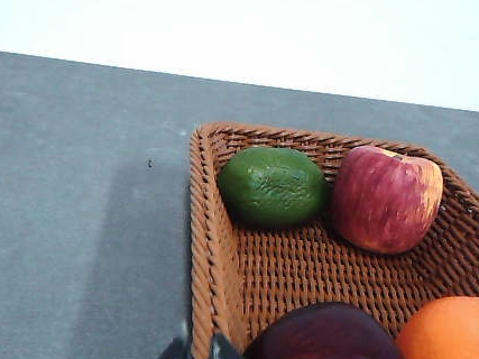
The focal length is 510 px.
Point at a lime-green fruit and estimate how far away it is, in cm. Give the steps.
Pixel: (272, 186)
Opposite edges: (273, 148), (273, 227)
Apparent span = 227 − 148 = 79 px
Actual span ≈ 5.5 cm
Distance from the camera = focal length × actual span ÷ apparent span = 510 × 5.5 ÷ 79 = 35.5 cm
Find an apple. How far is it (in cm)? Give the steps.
Pixel: (386, 192)
Opposite edges: (373, 250), (396, 154)
Apparent span = √((396 − 373)² + (250 − 154)²) = 99 px
Actual span ≈ 6.5 cm
Distance from the camera = focal length × actual span ÷ apparent span = 510 × 6.5 ÷ 99 = 33.5 cm
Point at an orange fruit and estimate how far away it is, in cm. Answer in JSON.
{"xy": [476, 352], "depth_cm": 21.0}
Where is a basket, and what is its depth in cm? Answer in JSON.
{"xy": [251, 274], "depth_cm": 32.7}
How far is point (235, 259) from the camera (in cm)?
32.9
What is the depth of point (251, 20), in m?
0.684
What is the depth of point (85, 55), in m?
0.704
